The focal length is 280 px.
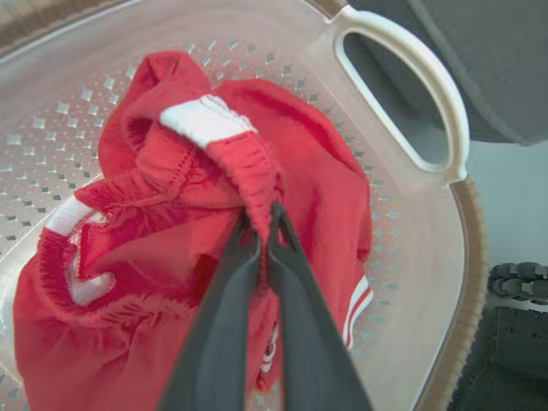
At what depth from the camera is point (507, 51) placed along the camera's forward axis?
216mm

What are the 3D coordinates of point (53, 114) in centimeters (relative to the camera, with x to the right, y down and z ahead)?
(-9.0, -3.7, 10.6)

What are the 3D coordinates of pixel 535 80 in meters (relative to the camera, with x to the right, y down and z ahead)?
(0.206, -0.099, 0.219)

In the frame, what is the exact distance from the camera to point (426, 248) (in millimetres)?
201

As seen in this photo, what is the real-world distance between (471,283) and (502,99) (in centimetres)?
17.7

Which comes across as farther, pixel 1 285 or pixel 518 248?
pixel 518 248

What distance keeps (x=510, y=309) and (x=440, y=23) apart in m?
0.374

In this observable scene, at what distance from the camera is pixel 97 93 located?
117 millimetres

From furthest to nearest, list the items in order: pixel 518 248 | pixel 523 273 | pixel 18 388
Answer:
pixel 518 248 → pixel 523 273 → pixel 18 388

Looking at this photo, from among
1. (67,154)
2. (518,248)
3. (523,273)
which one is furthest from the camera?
(518,248)

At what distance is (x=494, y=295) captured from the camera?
0.416 metres

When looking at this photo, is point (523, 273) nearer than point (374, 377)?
No

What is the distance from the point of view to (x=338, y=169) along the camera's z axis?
7.42 inches

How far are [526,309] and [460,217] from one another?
0.343m

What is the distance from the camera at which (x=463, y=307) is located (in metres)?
0.170

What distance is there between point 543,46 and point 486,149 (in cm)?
29.1

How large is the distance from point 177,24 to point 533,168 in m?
0.640

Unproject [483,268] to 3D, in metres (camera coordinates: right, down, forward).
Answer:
(0.125, 0.037, 0.172)

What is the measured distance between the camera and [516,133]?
0.269 m

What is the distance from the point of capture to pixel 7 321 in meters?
0.164

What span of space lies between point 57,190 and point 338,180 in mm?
167

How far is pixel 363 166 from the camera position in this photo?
0.676 ft

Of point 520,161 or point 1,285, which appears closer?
point 1,285
